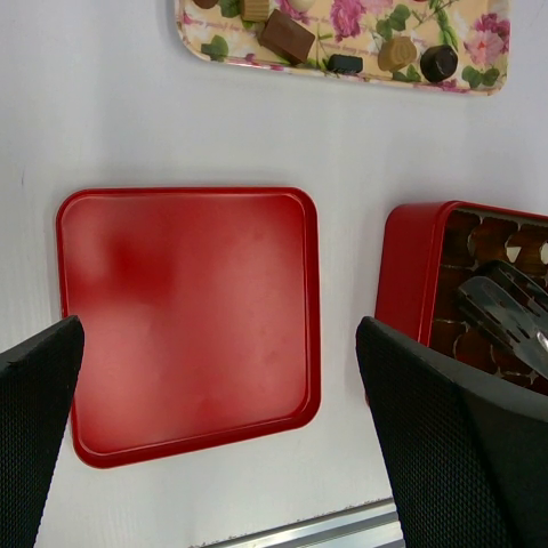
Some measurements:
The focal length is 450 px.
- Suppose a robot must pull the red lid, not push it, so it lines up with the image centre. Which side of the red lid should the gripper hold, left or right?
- right
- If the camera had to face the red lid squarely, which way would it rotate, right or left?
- left
